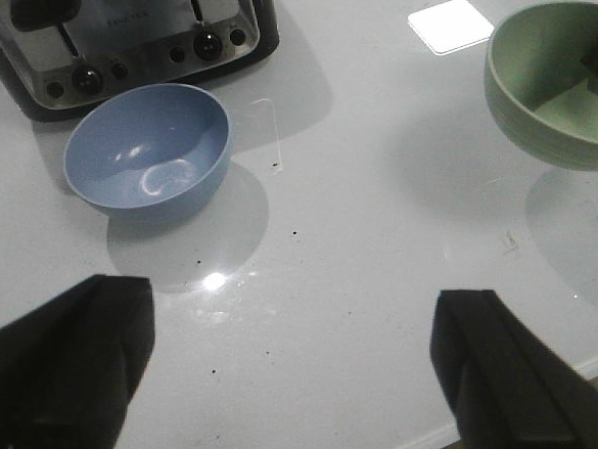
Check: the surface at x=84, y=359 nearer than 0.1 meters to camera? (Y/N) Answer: Y
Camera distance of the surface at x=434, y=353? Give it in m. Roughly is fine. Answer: Approximately 0.11 meters
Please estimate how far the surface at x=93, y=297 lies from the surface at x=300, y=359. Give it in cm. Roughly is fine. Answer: Approximately 26 centimeters
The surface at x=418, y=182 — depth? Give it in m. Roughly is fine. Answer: Approximately 0.42 meters
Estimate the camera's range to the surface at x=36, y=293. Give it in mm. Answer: Approximately 398 millimeters
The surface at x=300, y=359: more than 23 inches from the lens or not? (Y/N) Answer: N
